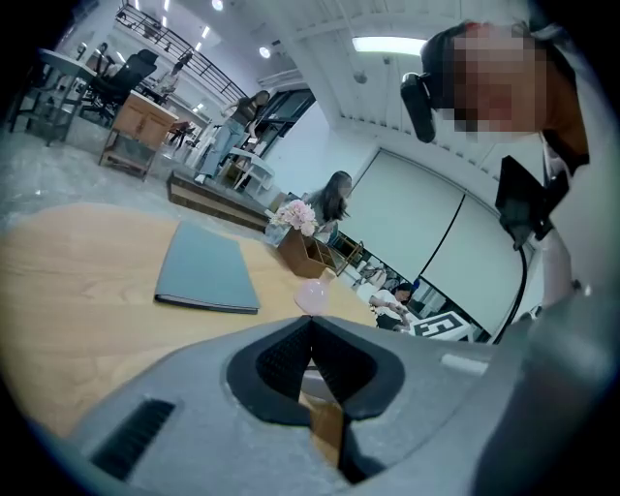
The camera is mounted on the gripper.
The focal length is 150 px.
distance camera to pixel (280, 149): 3.36 m
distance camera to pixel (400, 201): 2.17 m
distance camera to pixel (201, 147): 5.31 m
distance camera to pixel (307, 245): 0.56 m
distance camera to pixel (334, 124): 2.73 m
